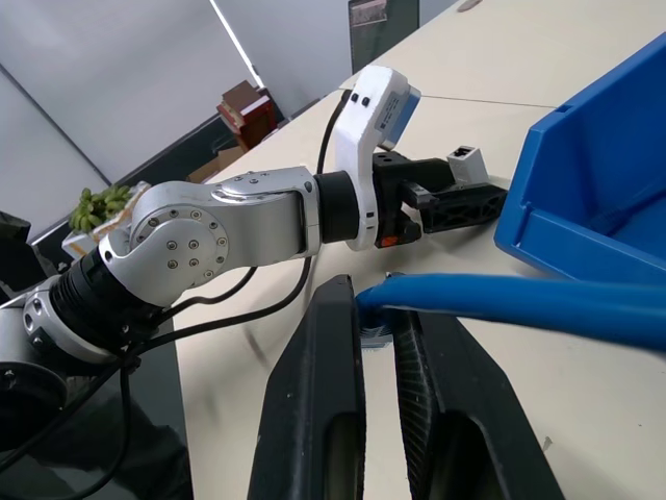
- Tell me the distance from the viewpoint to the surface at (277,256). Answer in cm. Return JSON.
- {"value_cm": 25.9}
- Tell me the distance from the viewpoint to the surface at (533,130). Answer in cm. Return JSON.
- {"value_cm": 18.7}
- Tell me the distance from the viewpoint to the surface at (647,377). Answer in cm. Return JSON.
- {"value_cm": 16.9}
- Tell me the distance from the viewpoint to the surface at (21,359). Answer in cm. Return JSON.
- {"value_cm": 22.7}
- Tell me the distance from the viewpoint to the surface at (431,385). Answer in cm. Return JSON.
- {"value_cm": 6.3}
